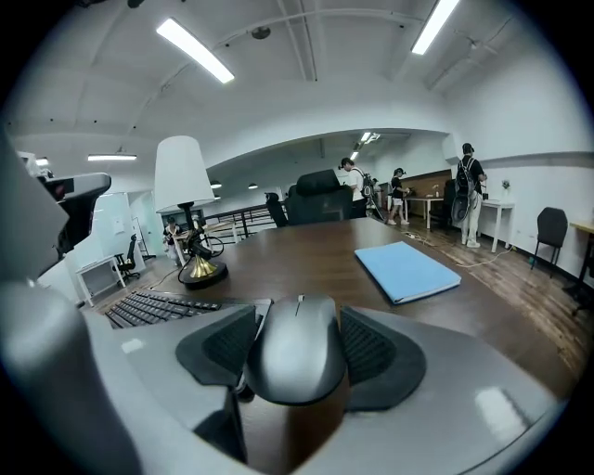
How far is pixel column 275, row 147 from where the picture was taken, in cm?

~266.7 cm

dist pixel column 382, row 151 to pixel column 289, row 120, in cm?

~518.3 cm

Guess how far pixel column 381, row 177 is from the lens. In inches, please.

~218.2 in

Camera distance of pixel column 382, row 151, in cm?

~517.6 cm

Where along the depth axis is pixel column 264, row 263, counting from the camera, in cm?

~43.7 cm

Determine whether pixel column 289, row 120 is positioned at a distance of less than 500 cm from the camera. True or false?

true

